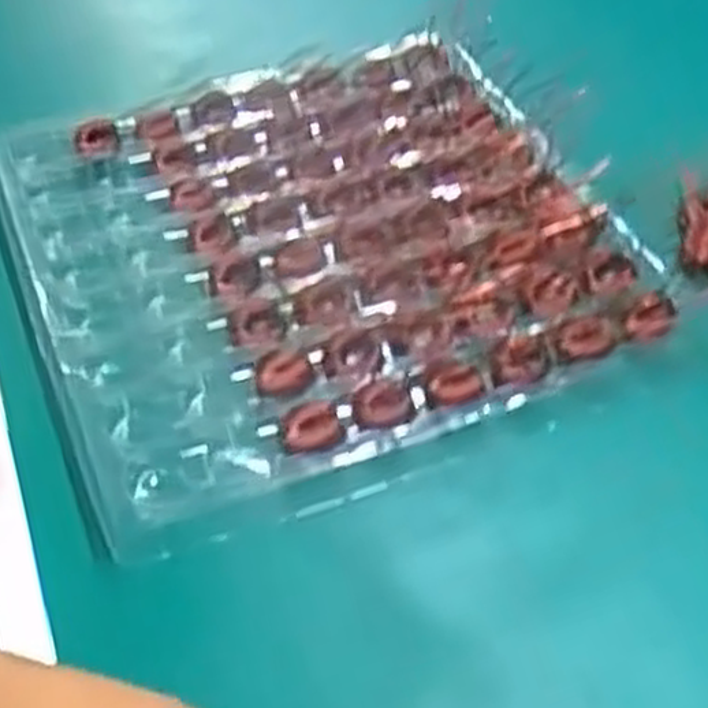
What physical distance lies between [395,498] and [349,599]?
0.159ft

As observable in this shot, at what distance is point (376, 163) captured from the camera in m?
0.583

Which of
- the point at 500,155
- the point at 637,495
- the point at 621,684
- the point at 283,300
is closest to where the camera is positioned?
the point at 621,684

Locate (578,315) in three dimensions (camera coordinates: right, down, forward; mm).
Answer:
(105, -18, 502)

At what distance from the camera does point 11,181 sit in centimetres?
56.0

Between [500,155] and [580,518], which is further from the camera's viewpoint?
[500,155]

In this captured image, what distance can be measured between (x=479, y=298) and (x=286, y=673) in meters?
0.192

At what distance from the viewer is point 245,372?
0.478 meters

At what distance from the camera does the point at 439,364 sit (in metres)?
0.478

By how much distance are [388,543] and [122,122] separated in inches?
11.41

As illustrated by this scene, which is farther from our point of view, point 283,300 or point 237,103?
point 237,103

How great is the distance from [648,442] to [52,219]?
1.041 feet

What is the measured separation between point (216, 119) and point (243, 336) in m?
0.169

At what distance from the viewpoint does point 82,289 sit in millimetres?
521

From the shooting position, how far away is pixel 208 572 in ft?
1.420

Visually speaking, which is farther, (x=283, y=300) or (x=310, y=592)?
(x=283, y=300)

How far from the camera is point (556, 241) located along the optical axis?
526mm

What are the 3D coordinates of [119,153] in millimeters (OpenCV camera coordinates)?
(-128, -109, 582)

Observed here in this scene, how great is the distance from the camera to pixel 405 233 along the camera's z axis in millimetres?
535

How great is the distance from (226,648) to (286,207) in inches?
8.97

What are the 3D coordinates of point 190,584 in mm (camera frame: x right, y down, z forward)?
(-66, 92, 432)

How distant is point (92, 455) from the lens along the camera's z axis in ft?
1.471

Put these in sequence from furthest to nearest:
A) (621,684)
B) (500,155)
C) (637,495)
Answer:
(500,155) → (637,495) → (621,684)
